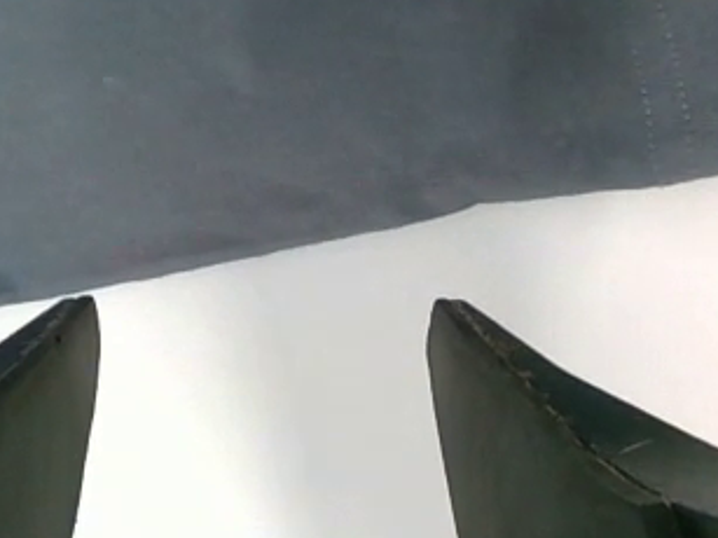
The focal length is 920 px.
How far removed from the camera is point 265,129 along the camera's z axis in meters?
0.223

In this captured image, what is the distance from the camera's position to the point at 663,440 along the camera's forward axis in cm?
9.1

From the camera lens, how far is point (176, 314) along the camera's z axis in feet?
0.888

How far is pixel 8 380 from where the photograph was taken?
0.100m

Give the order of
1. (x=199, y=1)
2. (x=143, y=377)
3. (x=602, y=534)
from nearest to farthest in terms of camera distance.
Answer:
(x=602, y=534) → (x=199, y=1) → (x=143, y=377)

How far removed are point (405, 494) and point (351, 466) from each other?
0.061ft

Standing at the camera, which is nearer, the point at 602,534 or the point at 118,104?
the point at 602,534

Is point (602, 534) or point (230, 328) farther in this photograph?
point (230, 328)

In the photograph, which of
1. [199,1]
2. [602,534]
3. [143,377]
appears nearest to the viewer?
[602,534]

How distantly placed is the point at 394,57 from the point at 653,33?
0.175 ft

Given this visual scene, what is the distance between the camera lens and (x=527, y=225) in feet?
0.726

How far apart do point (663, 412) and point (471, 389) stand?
13.3 centimetres

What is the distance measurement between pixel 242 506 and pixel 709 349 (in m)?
0.164

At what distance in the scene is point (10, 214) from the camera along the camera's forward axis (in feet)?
0.857

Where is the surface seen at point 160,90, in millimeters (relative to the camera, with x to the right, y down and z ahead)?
(-49, -45, 222)

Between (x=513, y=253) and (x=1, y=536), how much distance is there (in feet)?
0.504

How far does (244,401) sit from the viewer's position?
0.932 ft

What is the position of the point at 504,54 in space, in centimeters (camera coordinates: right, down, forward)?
(3.0, -4.6, 19.6)

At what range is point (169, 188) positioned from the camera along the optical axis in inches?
9.47

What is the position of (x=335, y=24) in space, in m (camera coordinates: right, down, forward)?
(-0.005, -0.054, 0.202)

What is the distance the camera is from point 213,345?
273 mm

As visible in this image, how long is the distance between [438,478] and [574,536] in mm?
197

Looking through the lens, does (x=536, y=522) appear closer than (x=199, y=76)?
Yes
